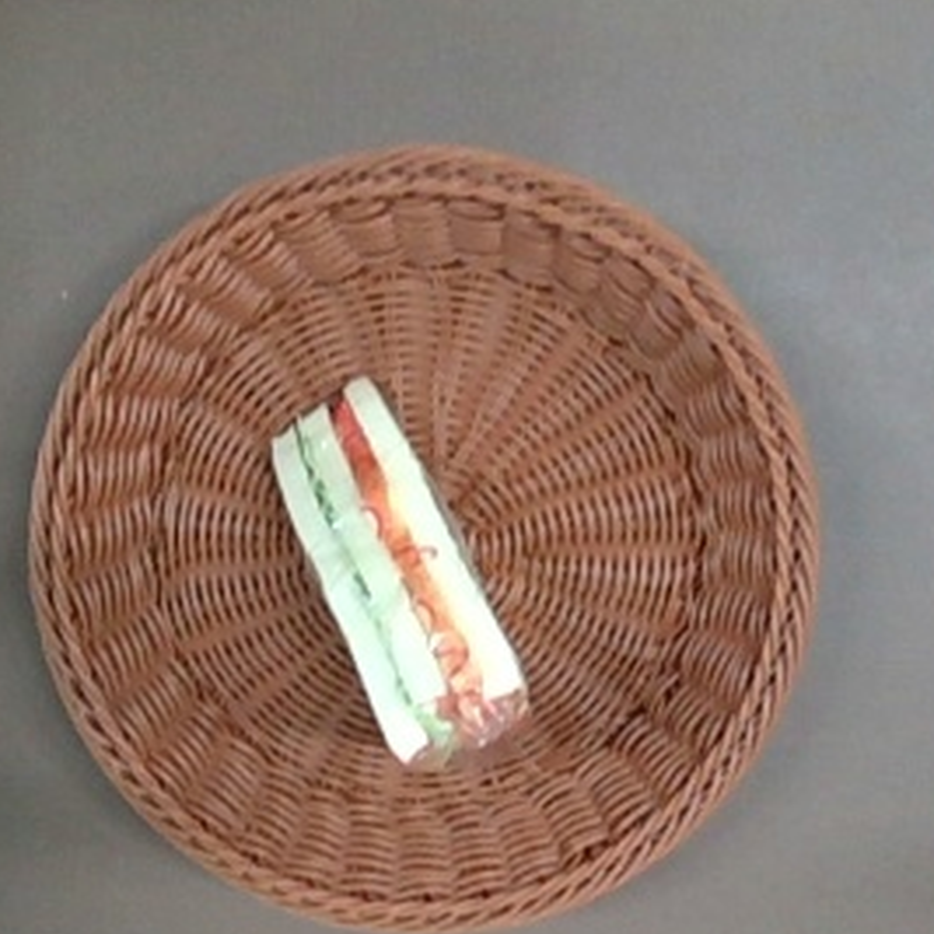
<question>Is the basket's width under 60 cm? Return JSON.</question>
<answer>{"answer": true}</answer>
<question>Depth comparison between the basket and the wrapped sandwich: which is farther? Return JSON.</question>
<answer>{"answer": "basket"}</answer>
